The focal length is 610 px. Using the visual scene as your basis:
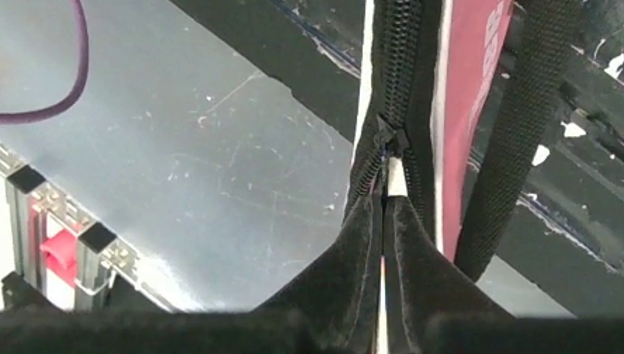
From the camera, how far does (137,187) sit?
63.4 centimetres

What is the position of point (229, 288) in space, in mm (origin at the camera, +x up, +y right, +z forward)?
(-114, -82, 655)

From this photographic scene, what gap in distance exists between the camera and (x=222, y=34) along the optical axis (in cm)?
42.1

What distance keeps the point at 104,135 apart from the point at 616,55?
47.7 cm

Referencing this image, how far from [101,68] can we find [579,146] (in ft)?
1.304

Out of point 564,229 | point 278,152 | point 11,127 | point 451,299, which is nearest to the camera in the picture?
point 451,299

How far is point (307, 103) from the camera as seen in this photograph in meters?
0.415

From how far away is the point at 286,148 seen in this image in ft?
1.501

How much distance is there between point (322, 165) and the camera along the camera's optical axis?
0.445 metres

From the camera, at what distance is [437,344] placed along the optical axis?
34 millimetres

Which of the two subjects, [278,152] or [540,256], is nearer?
[540,256]

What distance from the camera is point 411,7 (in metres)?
0.116

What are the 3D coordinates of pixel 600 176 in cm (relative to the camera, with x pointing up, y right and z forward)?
(0.0, 16.0, 31.9)

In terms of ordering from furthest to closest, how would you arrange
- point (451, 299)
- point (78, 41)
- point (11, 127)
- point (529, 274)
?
point (11, 127) > point (78, 41) > point (529, 274) > point (451, 299)

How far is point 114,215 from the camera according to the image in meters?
0.707

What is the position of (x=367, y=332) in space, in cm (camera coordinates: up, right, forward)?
(-1.9, 0.7, 7.6)

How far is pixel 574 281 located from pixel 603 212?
6.2 cm

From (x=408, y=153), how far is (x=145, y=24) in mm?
374

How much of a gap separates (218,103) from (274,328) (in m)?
0.445

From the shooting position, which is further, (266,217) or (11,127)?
(11,127)

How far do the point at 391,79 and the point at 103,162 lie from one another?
0.565 metres

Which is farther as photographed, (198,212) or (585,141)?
(198,212)

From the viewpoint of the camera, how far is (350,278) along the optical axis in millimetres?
92
